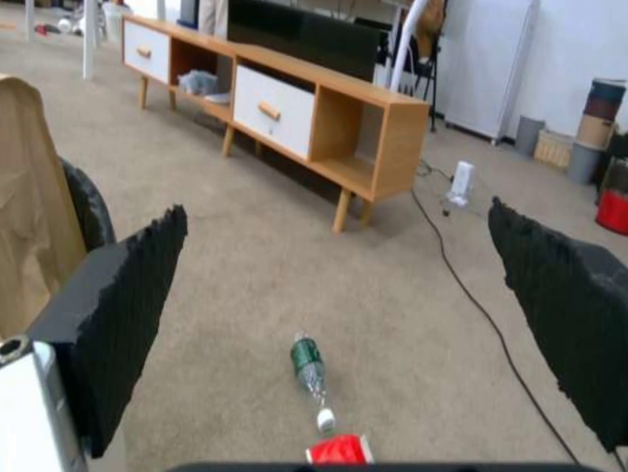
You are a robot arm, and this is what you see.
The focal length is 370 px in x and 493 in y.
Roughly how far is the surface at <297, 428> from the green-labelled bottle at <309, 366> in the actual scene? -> ~90 millimeters
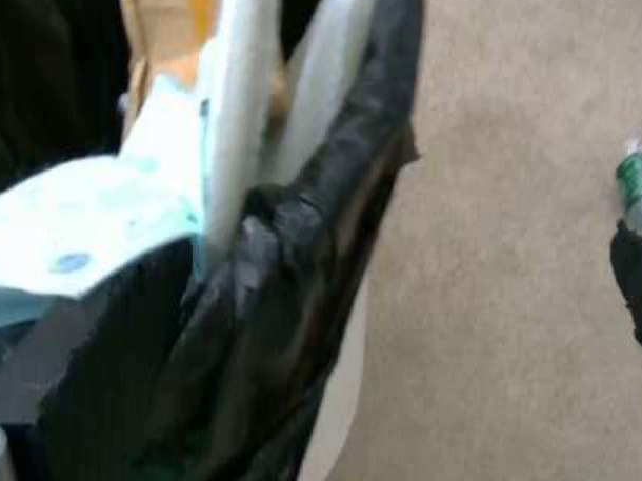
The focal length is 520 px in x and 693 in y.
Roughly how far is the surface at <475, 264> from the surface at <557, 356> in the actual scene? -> ~124 millimeters
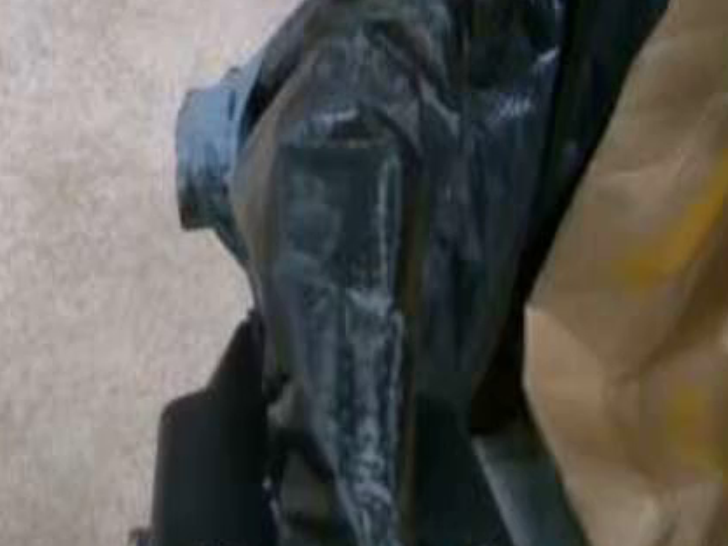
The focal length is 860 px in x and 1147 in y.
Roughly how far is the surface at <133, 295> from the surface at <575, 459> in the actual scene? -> ~475 millimeters
